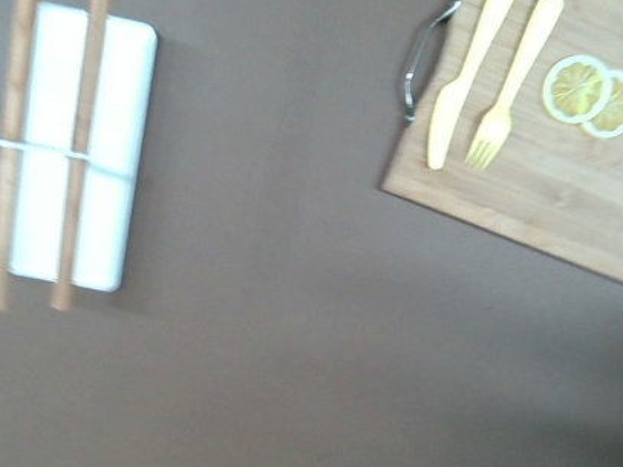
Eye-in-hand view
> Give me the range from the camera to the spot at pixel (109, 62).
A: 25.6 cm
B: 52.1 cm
B
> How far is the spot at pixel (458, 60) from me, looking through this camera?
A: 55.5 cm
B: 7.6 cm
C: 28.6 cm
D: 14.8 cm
A
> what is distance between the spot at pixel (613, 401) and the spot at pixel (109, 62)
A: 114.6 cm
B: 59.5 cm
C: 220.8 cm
B
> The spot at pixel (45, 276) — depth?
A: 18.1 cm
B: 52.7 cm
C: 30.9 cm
B
